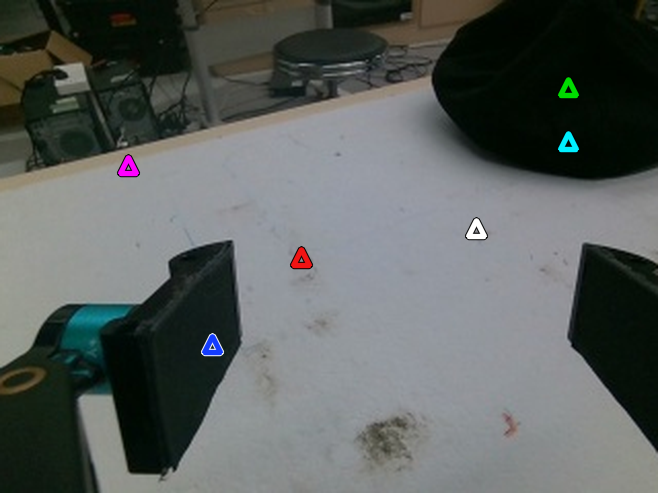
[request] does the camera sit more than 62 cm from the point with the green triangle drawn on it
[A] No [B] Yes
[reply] [A] No
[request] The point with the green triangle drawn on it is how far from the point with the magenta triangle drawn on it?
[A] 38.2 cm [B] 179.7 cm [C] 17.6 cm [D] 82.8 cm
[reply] [A] 38.2 cm
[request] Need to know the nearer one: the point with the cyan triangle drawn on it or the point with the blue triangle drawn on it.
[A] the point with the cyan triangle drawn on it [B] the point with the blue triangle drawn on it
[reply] [B] the point with the blue triangle drawn on it
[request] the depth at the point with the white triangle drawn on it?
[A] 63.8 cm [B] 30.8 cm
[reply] [B] 30.8 cm
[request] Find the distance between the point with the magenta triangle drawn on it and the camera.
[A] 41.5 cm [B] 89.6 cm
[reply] [A] 41.5 cm
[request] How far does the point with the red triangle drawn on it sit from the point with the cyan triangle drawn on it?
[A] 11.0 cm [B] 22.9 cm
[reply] [B] 22.9 cm
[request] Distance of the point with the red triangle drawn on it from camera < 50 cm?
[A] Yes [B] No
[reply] [A] Yes
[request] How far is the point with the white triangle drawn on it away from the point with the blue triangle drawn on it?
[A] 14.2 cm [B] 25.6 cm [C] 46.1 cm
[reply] [B] 25.6 cm
